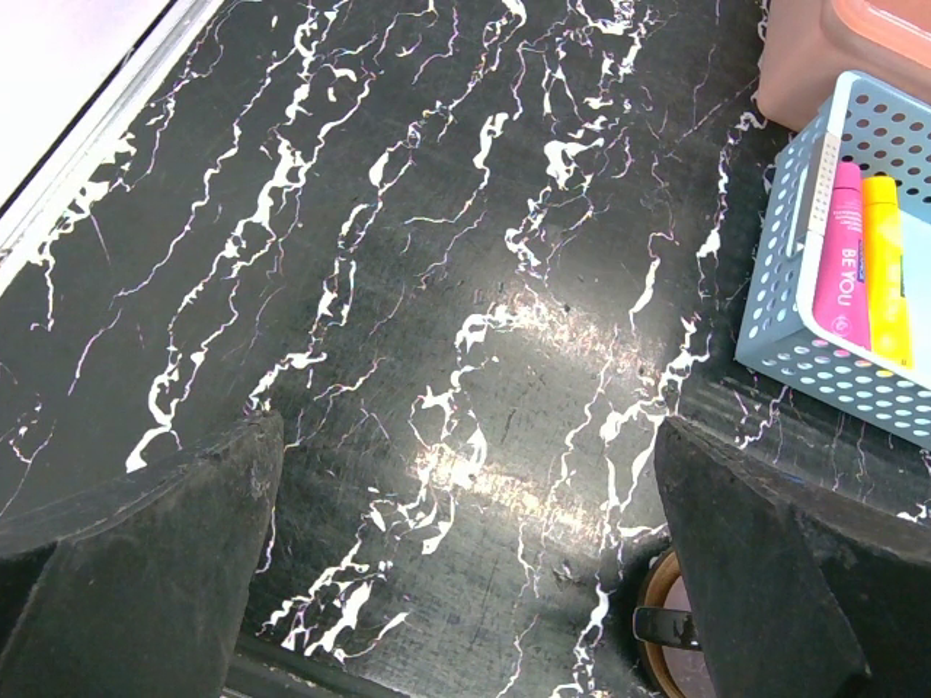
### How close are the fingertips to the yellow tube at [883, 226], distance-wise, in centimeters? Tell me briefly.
Roughly 44.4 cm.

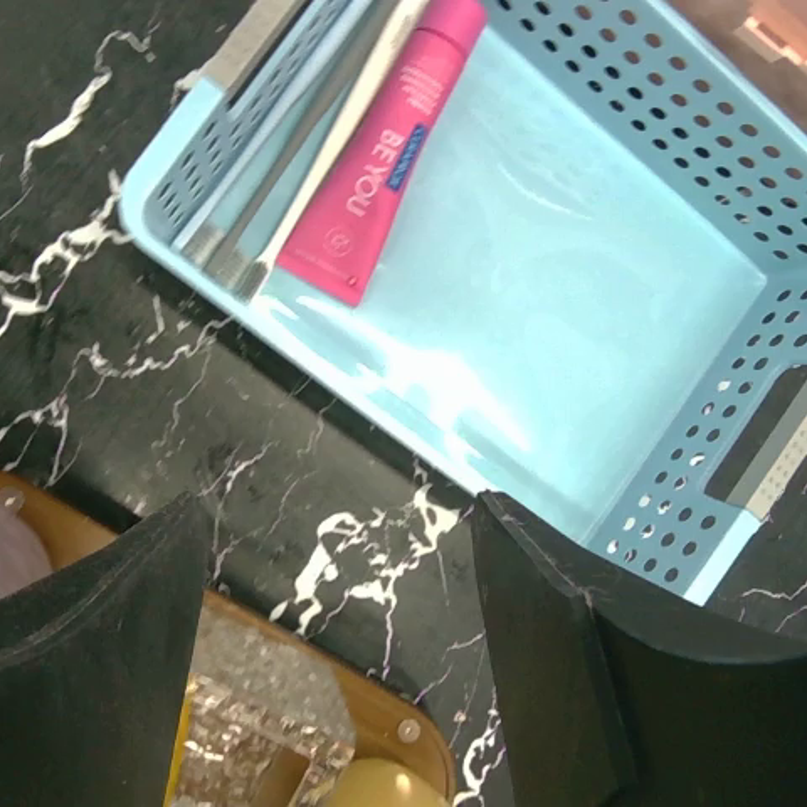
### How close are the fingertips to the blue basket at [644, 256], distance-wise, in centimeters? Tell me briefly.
Roughly 30.6 cm.

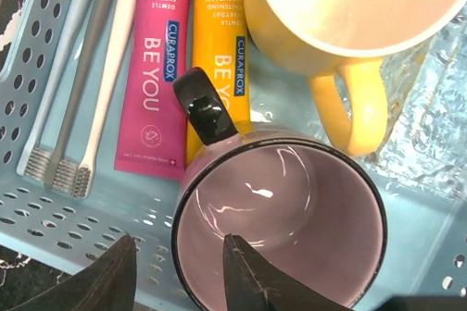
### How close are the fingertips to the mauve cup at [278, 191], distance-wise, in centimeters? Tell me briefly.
Roughly 10.9 cm.

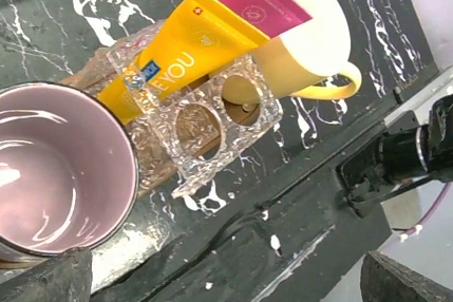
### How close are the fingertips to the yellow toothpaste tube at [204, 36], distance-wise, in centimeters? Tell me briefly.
Roughly 13.6 cm.

